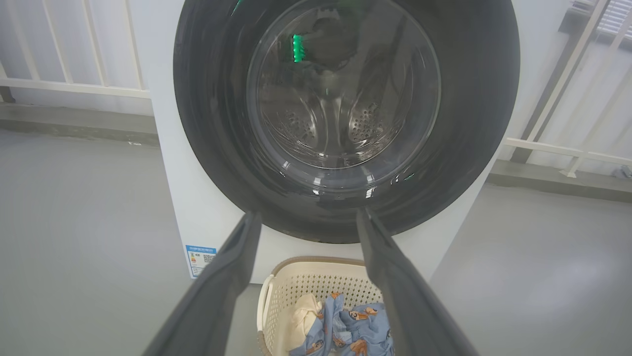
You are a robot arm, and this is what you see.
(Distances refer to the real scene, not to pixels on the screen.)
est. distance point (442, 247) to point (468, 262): 351 mm
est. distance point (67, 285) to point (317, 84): 740 mm
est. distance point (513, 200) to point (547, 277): 550 mm
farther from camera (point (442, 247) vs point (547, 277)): Point (547, 277)
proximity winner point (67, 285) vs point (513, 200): Point (67, 285)
